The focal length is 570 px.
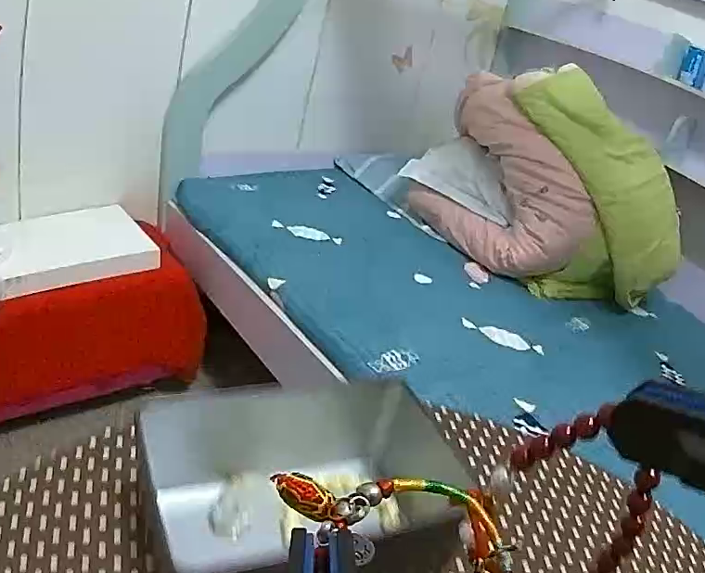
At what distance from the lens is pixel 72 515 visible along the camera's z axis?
0.832ft

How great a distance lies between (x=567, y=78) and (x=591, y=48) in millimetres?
446

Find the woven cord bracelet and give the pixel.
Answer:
(487,530)

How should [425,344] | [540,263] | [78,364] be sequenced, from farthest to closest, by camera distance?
[540,263] → [78,364] → [425,344]

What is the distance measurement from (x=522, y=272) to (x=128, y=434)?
1148 millimetres

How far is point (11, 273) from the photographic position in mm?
1024

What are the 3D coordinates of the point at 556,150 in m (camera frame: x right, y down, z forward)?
(0.482, -0.341, 1.284)

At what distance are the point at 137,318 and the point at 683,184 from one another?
1.539 meters

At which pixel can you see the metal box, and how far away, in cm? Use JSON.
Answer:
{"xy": [224, 446], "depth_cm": 27.9}

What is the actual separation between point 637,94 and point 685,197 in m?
0.342

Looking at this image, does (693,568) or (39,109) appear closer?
(693,568)

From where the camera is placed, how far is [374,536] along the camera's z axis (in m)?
0.209

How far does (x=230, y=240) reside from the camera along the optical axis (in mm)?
1245

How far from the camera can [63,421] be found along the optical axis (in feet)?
3.920

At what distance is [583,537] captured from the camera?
31.4cm

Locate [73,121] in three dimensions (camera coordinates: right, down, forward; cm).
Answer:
(-65.5, -42.8, 122.8)

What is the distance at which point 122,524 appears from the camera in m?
0.257

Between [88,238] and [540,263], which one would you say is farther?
[540,263]

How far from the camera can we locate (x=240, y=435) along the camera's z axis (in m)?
0.279
